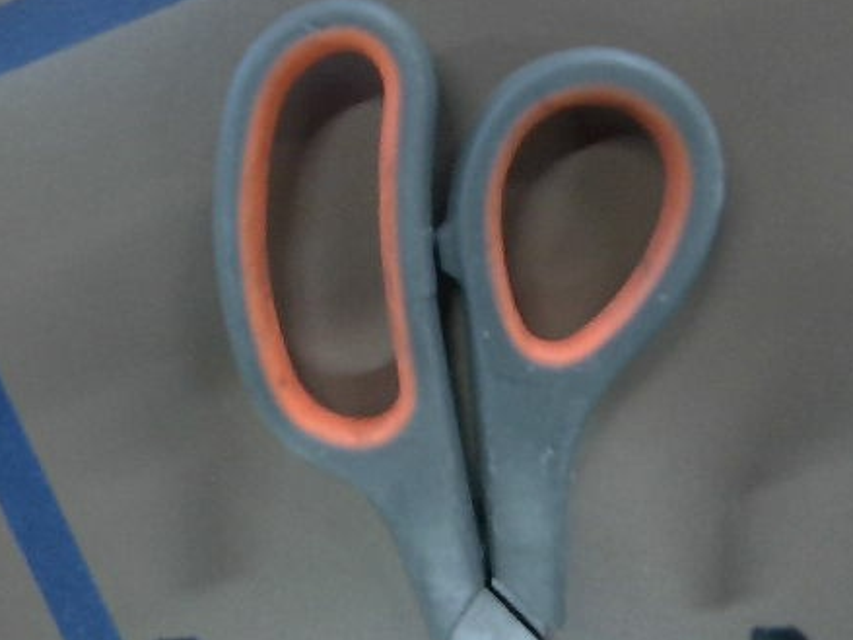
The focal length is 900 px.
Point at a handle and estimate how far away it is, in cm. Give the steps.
Location: (401, 454)
Edge pixels: (229, 334), (438, 314)
Size in the image = sqrt((438 - 229)^2 + (334 - 314)^2) = 210 px
Actual size ≈ 3.5 cm
Distance from the camera = focal length * actual size / size in the image = 900 * 3.5 / 210 = 15.0 cm
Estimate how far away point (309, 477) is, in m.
0.157
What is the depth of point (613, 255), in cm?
14.7
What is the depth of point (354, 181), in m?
0.149
